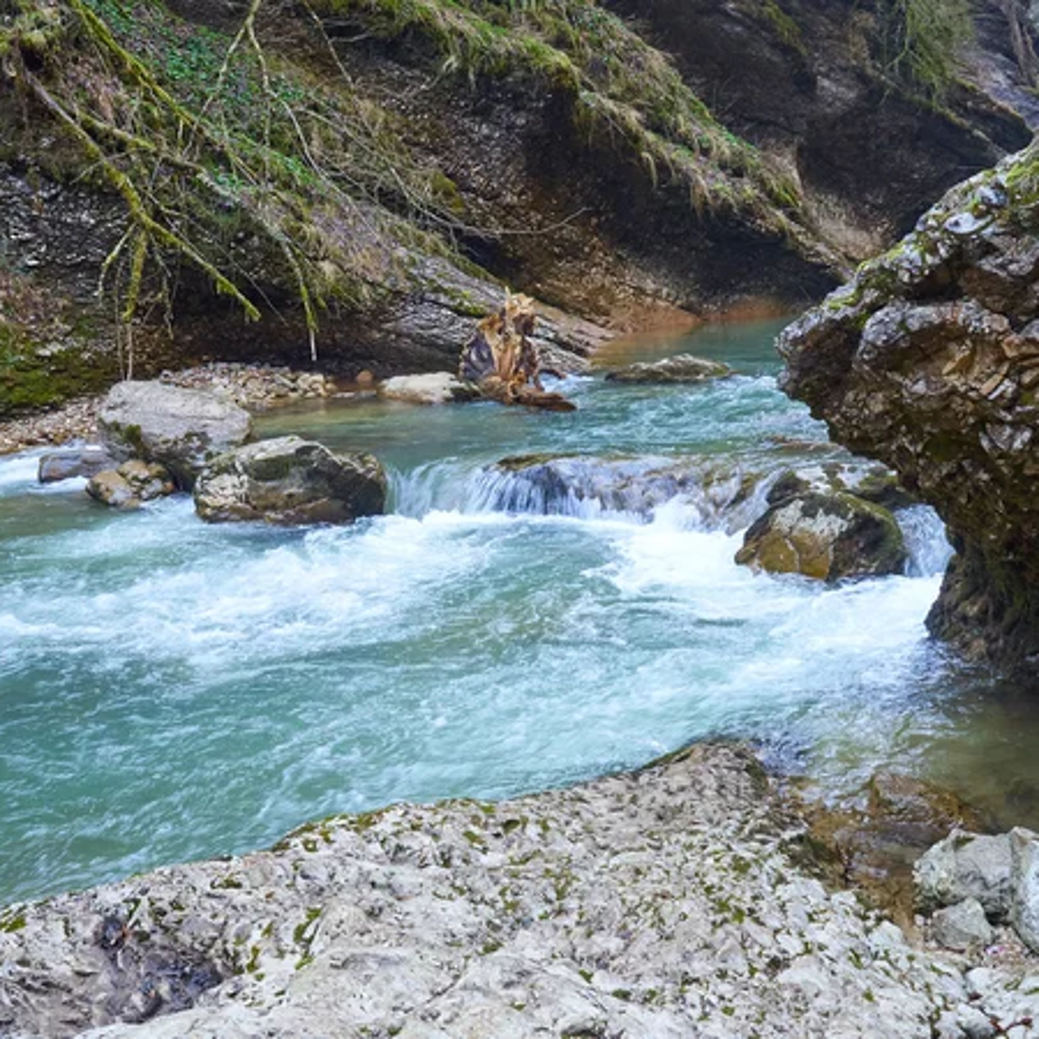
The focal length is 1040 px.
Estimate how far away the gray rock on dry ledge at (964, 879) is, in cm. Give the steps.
Edges: (913, 875), (1014, 875)
Real span ≈ 26.6 cm
Span in pixels = 1014 − 913 = 101 px
Depth = focal length × real span ÷ span in pixels = 1040 × 26.6 ÷ 101 = 273.9 cm
